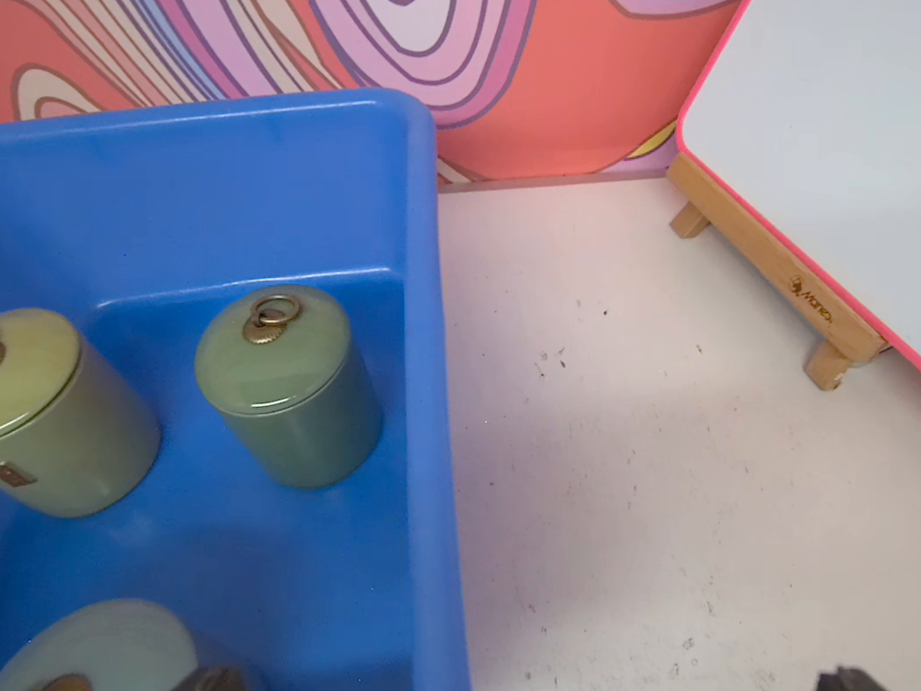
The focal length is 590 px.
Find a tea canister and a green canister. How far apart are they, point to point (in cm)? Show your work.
Tea canister: pixel (21, 403), depth ≈ 28.9 cm
Green canister: pixel (279, 363), depth ≈ 30.0 cm
Gap across the image ≈ 12.3 cm
Depth gap = 30.0 − 28.9 = 1.1 cm
Straight-line distance = √(gap across the image² + depth gap²) = √(12.3² + 1.1²) = 12.3 cm
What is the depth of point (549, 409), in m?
0.389
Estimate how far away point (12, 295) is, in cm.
39.3
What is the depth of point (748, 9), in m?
0.417
